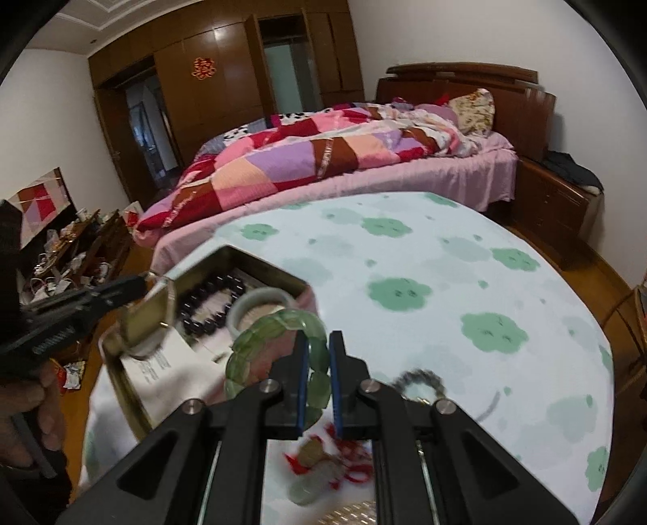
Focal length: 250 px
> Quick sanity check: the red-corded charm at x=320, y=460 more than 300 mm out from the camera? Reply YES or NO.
NO
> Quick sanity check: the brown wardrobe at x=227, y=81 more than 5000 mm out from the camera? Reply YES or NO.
NO
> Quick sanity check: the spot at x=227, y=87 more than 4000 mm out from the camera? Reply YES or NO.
NO
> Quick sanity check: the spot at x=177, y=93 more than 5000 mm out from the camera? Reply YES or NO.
NO
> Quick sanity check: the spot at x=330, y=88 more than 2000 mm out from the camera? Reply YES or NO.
YES
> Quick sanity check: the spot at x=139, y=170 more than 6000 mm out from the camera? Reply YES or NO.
NO
